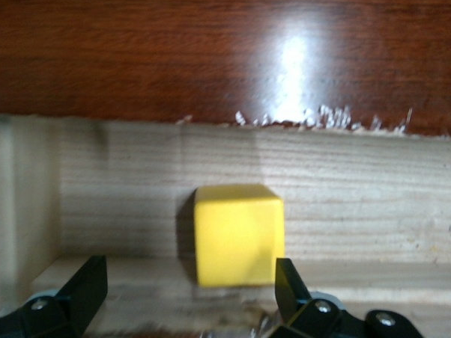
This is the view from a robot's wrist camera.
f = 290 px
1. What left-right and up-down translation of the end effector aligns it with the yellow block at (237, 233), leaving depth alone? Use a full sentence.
Before approaching the yellow block at (237, 233), the arm must first move 2.4 cm right and 1.7 cm up.
